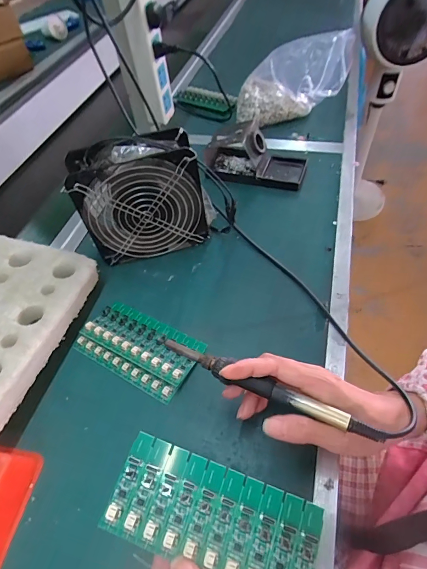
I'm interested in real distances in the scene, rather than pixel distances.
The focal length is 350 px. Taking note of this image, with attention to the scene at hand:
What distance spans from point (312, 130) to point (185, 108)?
0.941 ft

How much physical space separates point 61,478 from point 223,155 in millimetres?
537

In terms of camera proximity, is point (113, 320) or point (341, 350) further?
point (113, 320)

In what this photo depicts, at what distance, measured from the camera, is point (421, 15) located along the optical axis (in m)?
1.020

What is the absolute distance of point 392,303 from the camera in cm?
140.3

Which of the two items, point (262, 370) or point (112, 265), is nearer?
point (262, 370)

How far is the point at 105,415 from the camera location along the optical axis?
358 millimetres

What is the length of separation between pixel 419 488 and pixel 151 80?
27.46 inches

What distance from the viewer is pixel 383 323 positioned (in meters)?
1.348

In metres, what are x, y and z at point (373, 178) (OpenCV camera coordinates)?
(0.800, -0.529, 1.733)

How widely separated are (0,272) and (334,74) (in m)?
0.582

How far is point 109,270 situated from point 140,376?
17.1 cm

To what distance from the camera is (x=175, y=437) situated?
13.39 inches

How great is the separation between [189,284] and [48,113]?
358mm

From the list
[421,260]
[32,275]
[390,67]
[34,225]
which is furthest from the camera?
[421,260]

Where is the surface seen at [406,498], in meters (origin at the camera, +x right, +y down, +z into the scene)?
(0.218, 0.242, 0.391)

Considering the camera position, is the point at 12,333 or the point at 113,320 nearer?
the point at 12,333

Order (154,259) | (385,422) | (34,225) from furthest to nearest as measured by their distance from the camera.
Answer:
(34,225), (154,259), (385,422)

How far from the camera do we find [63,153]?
588 mm

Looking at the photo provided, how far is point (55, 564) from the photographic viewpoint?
0.285m

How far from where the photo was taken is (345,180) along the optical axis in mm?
556

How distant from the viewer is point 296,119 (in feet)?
2.270

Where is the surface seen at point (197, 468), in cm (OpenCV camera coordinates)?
(-1.1, 13.0, 24.5)
